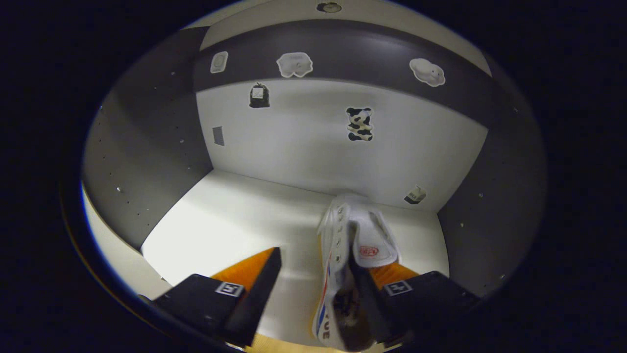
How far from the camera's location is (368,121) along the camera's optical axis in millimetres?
171

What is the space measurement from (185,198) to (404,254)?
398 millimetres

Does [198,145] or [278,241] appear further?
[198,145]

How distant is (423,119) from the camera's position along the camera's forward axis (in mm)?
144

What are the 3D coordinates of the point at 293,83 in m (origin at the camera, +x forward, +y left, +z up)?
(0.159, 0.027, 0.138)

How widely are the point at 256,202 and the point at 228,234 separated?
0.079m

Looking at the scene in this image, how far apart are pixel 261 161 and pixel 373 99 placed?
0.675 feet

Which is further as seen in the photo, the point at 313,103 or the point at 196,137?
the point at 196,137

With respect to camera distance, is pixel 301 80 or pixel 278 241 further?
pixel 278 241

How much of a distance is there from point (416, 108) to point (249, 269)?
0.253 meters

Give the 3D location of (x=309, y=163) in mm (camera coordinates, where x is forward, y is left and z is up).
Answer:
(237, 7, 30)

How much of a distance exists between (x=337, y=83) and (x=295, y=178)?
0.595 feet

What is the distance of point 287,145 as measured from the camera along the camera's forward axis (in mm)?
225

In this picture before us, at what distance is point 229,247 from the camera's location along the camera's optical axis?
173 mm

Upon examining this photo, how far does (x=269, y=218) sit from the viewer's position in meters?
0.226

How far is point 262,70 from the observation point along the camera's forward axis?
0.150 meters

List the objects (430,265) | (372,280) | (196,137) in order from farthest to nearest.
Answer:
(196,137) > (430,265) > (372,280)

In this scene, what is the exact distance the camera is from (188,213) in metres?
0.206

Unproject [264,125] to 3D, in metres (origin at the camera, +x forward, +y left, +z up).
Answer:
(0.210, 0.074, 0.093)

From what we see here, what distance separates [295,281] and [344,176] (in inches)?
7.10

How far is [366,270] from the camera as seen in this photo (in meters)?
0.096

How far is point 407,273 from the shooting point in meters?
0.080

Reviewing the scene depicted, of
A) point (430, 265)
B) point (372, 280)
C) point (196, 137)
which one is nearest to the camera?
point (372, 280)
